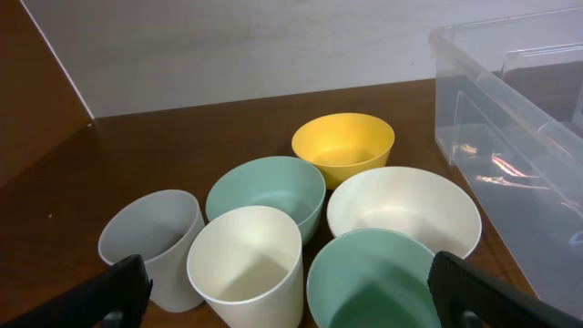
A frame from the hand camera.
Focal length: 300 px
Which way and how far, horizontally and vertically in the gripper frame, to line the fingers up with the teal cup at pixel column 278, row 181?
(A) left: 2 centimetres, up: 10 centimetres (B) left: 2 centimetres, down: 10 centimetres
B
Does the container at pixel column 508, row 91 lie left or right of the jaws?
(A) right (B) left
A
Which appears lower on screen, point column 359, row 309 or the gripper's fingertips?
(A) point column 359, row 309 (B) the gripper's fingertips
A
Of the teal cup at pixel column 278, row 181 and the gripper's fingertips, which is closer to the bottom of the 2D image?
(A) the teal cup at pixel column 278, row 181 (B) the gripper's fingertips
B
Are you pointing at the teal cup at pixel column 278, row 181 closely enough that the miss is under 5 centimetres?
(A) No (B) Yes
A
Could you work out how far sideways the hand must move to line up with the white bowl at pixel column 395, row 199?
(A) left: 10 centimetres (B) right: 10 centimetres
B
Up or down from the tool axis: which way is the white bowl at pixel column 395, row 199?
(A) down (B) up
A
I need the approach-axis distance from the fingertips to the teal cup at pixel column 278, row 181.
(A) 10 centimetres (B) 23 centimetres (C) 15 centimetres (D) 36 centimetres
B
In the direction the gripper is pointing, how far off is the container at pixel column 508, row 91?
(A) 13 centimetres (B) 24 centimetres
A
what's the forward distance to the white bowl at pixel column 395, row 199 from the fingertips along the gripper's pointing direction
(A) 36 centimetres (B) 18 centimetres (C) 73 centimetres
B
